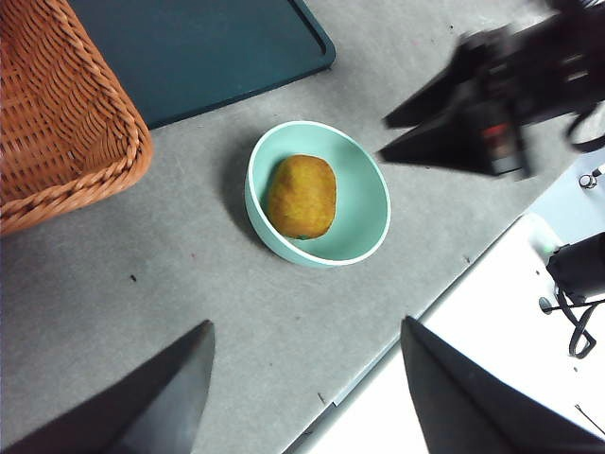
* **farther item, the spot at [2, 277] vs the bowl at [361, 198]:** The bowl at [361, 198]
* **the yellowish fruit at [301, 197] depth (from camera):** 327 mm
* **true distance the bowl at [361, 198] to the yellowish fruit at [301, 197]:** 69 mm
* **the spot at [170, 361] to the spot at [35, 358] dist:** 204 mm
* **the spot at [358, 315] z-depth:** 360 mm
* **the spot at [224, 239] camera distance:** 331 mm
